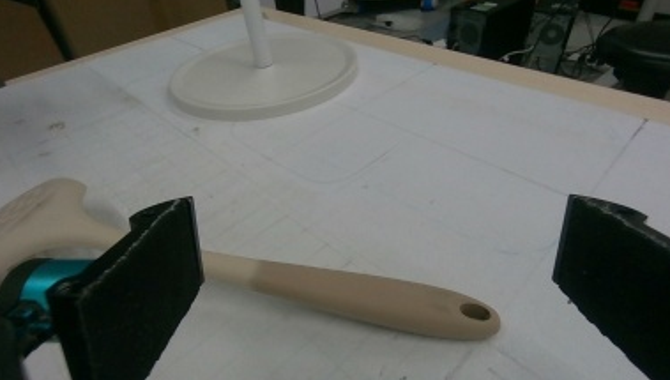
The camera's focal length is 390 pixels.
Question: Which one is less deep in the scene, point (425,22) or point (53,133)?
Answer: point (53,133)

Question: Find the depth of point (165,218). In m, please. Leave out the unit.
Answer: 0.077

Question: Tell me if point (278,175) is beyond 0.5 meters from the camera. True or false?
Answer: False

